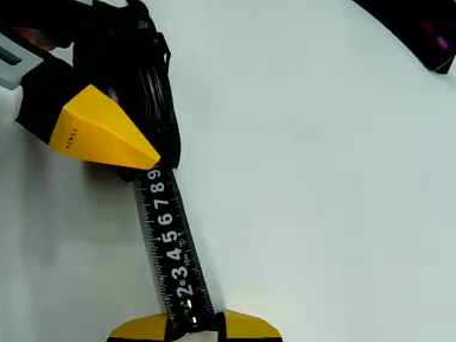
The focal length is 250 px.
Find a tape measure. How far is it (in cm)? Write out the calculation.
Pixel: (181, 278)
Edges: (151, 257), (194, 245)
Size in the image = sqrt((194 - 151)**2 + (257 - 245)**2) = 45 px
Physical size ~ 2.2 cm
Distance = focal length * physical size / size in the image = 250 * 2.2 / 45 = 12.2 cm
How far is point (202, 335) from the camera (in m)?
0.124
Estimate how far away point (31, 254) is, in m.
0.146
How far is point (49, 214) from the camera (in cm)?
15.8
